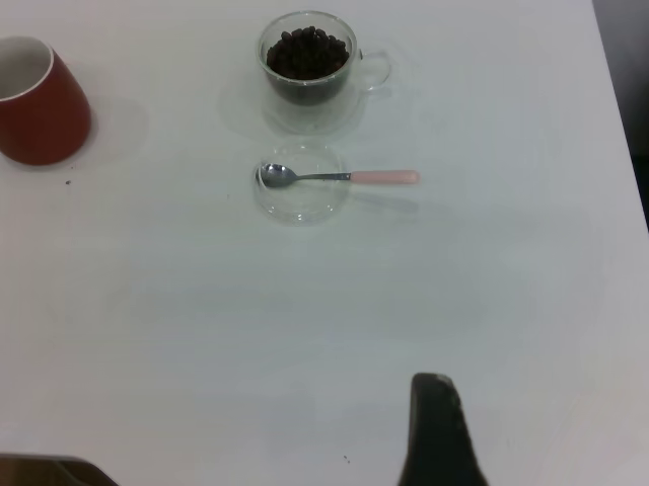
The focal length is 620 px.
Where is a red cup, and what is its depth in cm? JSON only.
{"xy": [35, 106], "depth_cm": 50.5}
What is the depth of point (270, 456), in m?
0.442
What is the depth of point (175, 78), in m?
0.621
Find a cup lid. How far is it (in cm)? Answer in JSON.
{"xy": [299, 208], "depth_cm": 54.2}
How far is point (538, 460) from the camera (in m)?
0.437
